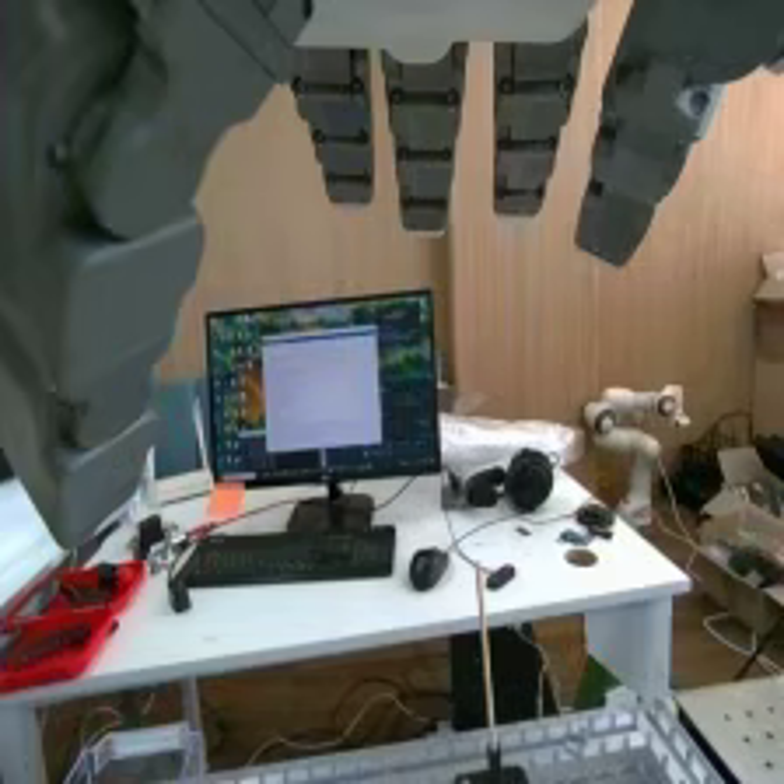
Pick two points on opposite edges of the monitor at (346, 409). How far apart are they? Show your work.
Real span ~ 52.5 cm
Opposite edges: (212, 417), (436, 405)
Apparent span = sqrt((436 - 212)**2 + (417 - 405)**2) = 224 px
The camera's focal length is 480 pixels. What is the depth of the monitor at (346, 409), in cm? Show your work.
Distance = focal length * real span / apparent span = 480 * 52.5 / 224 = 112.5 cm
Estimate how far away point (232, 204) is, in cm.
273.3
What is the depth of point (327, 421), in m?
1.112
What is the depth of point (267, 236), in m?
2.765
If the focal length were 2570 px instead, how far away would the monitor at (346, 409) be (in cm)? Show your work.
Distance = focal length * real span / apparent span = 2570 * 52.5 / 224 = 602.3 cm
